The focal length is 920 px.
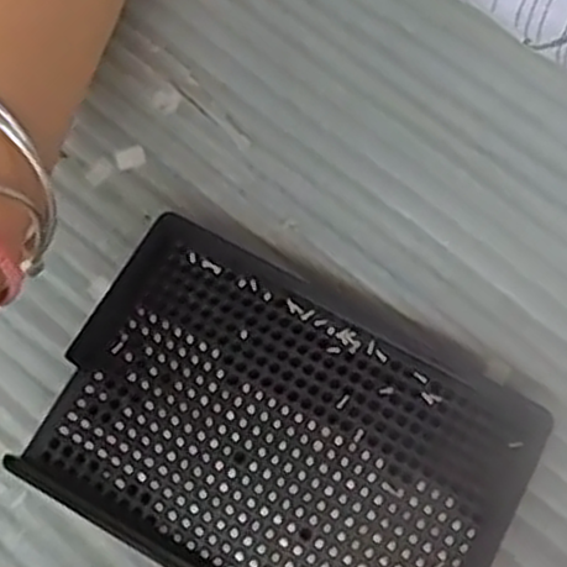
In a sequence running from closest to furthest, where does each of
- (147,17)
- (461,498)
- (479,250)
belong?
1. (461,498)
2. (479,250)
3. (147,17)

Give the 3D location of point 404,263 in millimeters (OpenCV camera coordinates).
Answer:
(41, -7, 312)

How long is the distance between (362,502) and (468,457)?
0.113ft

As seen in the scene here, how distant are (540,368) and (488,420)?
1.29 inches

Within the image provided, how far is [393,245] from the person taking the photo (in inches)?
12.40

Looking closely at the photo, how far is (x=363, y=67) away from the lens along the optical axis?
1.124 ft

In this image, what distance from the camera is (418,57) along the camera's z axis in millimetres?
340

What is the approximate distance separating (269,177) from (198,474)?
106 millimetres

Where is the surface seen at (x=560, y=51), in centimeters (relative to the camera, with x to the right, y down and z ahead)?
(7.7, -6.5, 24.8)

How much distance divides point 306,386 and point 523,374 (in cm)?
7.2

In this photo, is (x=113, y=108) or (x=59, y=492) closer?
(x=59, y=492)

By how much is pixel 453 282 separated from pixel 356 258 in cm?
3.4

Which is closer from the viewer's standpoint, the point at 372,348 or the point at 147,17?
the point at 372,348

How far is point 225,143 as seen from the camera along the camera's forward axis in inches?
13.05

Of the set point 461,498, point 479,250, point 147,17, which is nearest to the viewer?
point 461,498

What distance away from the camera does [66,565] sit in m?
0.30

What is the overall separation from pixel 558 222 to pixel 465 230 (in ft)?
0.11

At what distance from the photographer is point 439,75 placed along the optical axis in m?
0.34

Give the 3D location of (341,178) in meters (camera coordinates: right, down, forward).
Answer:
(0.021, -0.037, 0.325)

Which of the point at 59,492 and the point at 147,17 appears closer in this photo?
the point at 59,492

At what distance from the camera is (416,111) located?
0.33m

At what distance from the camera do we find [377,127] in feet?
1.09

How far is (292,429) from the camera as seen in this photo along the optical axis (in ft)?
0.94
